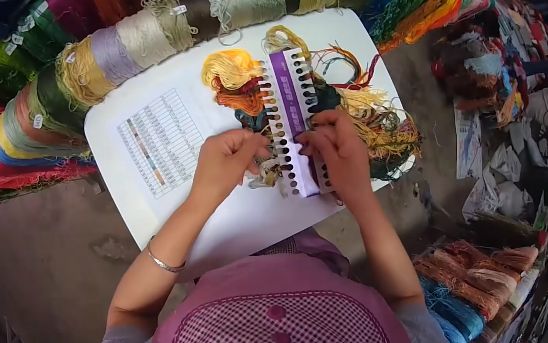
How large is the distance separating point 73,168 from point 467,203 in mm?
2404

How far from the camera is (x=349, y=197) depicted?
0.31m

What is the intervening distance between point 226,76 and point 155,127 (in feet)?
0.49

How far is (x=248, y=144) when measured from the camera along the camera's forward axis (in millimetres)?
328

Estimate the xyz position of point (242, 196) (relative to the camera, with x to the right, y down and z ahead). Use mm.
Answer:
(-53, 43, 400)

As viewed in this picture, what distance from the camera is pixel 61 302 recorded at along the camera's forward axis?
3.381 feet

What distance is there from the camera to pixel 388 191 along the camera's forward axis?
1398mm

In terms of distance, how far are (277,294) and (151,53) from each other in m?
0.38

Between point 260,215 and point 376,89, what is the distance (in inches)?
13.11

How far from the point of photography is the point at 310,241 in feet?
1.62

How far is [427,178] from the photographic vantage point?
1432 mm

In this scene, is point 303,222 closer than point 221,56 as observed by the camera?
No

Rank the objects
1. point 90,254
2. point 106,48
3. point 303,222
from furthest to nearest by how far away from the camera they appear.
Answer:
point 90,254, point 303,222, point 106,48

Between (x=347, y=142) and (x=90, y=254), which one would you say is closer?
(x=347, y=142)

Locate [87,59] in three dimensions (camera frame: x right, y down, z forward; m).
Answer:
(-0.279, -0.186, 0.259)

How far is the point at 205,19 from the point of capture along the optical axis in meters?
0.30

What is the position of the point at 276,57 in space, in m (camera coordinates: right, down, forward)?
(0.009, -0.191, 0.368)

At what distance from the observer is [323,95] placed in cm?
37.7

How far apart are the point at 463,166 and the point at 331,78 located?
5.873 feet

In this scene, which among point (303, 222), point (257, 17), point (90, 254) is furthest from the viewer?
point (90, 254)

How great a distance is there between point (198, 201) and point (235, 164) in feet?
0.22

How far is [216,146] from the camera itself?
0.31m

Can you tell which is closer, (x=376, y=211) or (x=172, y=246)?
(x=172, y=246)
